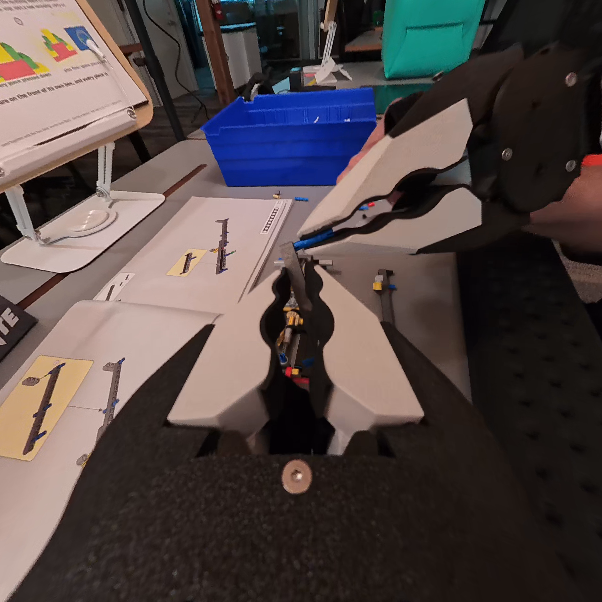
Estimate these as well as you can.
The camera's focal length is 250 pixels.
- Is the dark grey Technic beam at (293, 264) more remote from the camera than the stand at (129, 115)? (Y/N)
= N
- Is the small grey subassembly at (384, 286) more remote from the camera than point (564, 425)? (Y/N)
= Y
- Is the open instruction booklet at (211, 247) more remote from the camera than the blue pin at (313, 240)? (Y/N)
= Y
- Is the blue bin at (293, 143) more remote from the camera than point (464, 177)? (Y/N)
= Y
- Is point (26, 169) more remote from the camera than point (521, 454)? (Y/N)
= Y
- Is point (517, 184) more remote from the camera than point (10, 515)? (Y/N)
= N
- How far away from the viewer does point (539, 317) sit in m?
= 0.223
